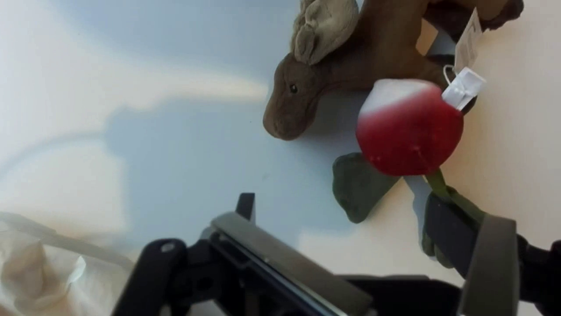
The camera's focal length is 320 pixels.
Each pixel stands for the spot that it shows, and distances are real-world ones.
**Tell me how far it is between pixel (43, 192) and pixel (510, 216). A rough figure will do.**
45 centimetres

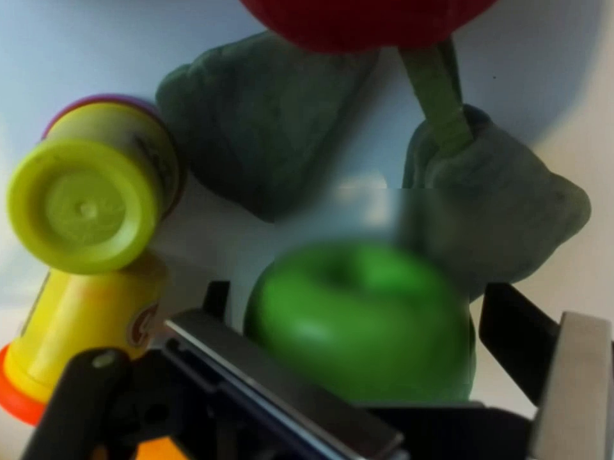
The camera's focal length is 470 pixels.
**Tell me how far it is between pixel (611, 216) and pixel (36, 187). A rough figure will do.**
23 centimetres

